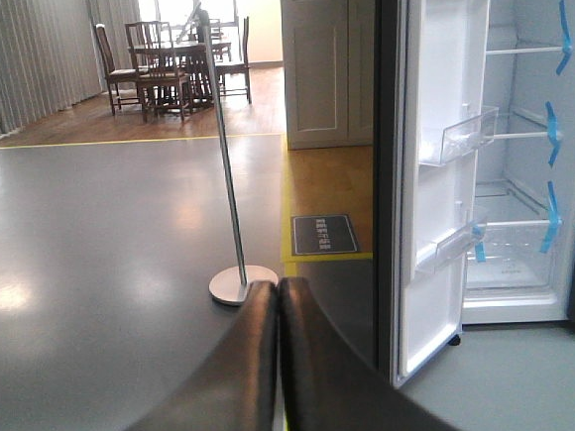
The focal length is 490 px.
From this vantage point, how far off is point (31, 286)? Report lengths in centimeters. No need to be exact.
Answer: 207cm
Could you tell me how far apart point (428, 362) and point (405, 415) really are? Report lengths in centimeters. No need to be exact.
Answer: 151cm
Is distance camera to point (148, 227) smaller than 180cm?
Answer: nope
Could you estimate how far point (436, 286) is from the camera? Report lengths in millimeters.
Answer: 1351mm
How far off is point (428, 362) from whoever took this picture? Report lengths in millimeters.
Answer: 1471mm
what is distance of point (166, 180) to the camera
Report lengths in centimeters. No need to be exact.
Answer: 328cm
